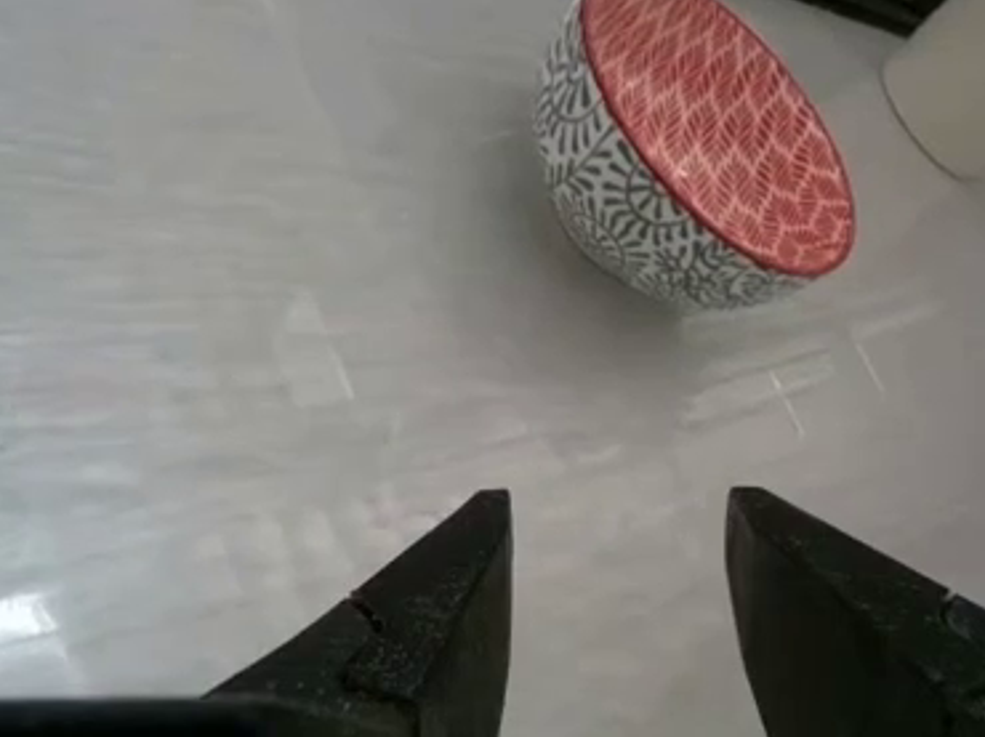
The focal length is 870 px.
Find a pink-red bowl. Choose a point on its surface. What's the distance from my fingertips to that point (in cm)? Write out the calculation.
Where the fingertips would meet: pixel (620, 528), depth ≈ 11.0 cm
Pink-red bowl: pixel (698, 137), depth ≈ 33.0 cm
Ahead = object depth − fingertip depth = 33.0 − 11.0 = 22.0 cm
Right of the fingertips ≈ 5.0 cm
Down from the fingertips ≈ -11.1 cm
Straight-line distance = √(ahead² + right² + down²) = √(22.0² + 5.0² + (-11.1)²) = 25.1 cm
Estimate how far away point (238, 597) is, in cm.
18.0
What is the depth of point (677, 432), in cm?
28.9
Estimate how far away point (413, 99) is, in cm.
28.0
